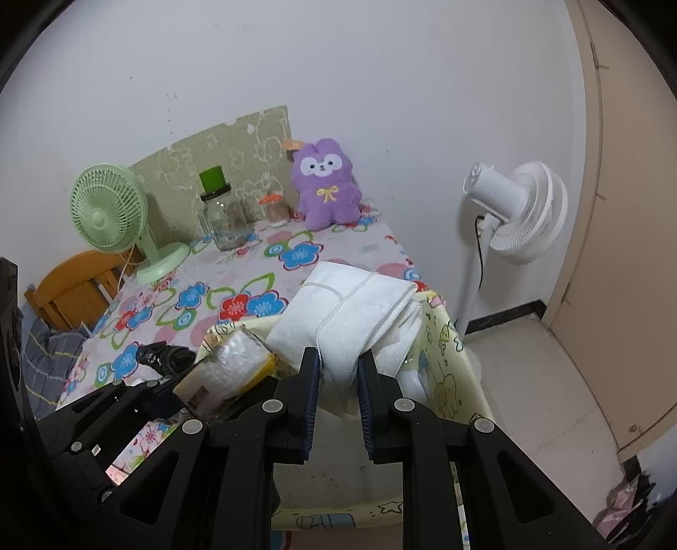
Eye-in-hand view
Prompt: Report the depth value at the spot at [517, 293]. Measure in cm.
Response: Maybe 99.6 cm.

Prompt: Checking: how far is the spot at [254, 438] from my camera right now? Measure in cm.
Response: Around 6.2 cm.

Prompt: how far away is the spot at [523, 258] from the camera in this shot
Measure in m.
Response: The spot at [523, 258] sits about 0.511 m away.

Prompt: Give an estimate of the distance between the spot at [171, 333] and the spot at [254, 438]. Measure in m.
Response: Around 0.391 m.

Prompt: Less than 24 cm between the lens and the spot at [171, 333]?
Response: No.

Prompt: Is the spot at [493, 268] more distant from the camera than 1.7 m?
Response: No.

